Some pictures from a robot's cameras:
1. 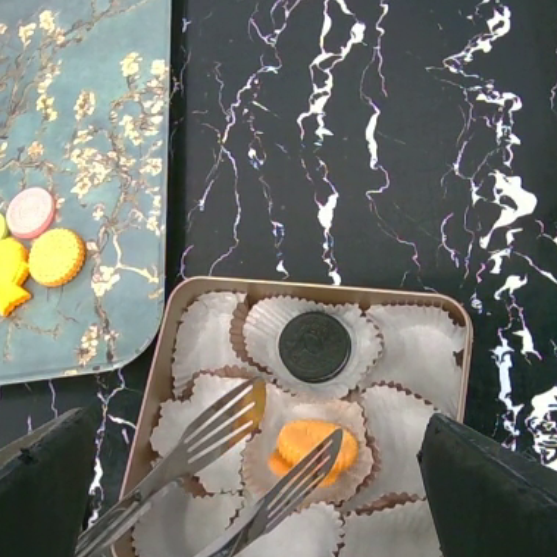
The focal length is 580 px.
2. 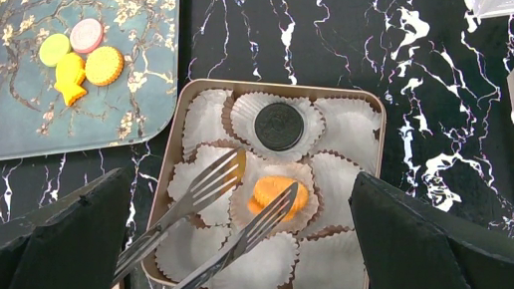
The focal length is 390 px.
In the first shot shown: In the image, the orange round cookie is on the left.
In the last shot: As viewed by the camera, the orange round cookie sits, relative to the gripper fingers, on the left.
